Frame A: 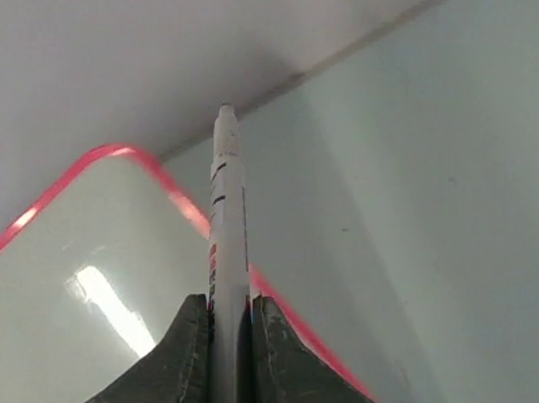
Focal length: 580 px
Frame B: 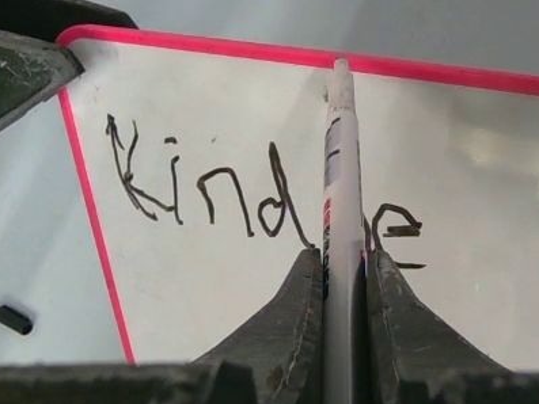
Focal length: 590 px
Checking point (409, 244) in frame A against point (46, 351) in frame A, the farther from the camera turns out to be point (409, 244) in frame A.
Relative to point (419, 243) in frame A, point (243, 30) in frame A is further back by 118mm.
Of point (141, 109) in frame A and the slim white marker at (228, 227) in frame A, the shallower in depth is the slim white marker at (228, 227) in frame A.
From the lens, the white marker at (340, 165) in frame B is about 159mm away.
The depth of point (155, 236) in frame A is 278mm.
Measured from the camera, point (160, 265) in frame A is 280mm away.
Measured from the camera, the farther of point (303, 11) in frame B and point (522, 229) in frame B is point (303, 11) in frame B.
